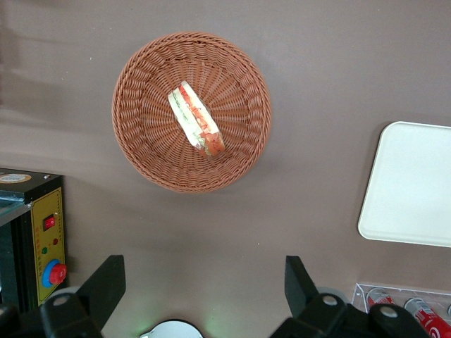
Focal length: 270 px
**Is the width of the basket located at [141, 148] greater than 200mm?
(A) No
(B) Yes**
(B)

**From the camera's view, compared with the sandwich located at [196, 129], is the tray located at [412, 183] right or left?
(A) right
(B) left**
(A)

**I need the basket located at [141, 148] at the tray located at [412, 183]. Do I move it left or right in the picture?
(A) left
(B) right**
(B)

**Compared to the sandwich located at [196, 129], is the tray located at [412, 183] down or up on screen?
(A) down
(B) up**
(A)

